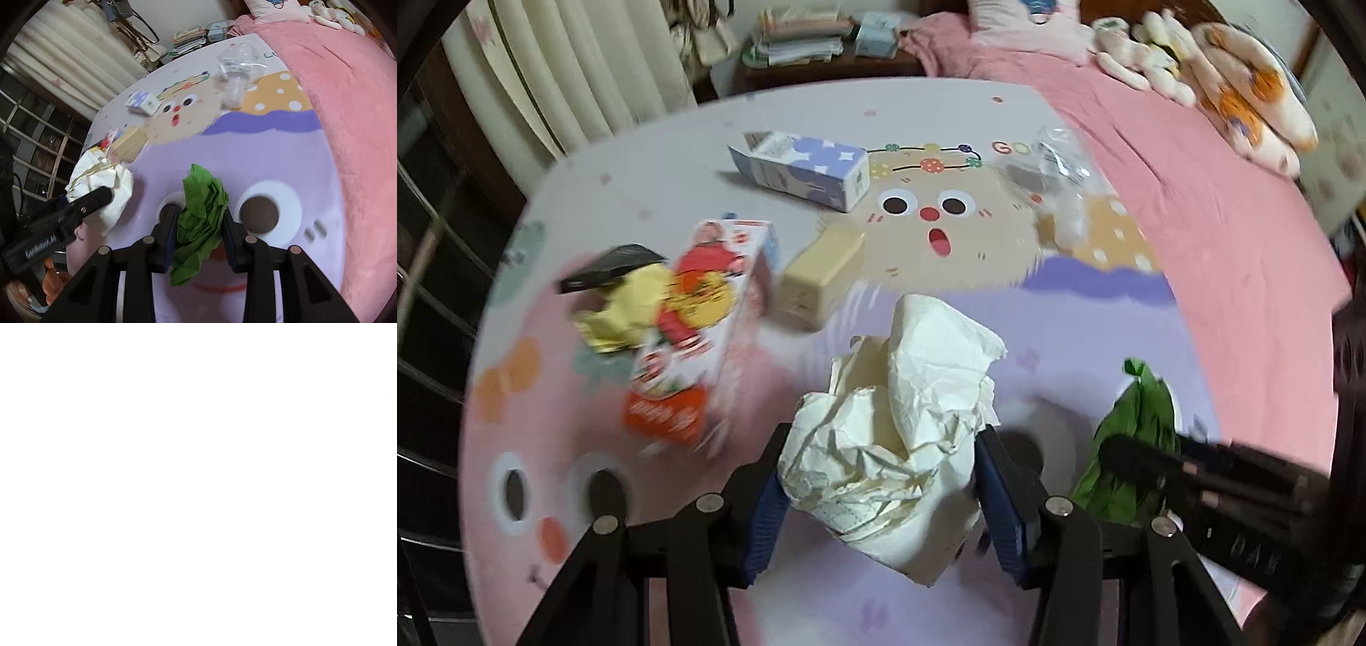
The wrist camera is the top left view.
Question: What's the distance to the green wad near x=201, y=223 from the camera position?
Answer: 96 mm

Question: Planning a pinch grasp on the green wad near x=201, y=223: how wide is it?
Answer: 30 mm

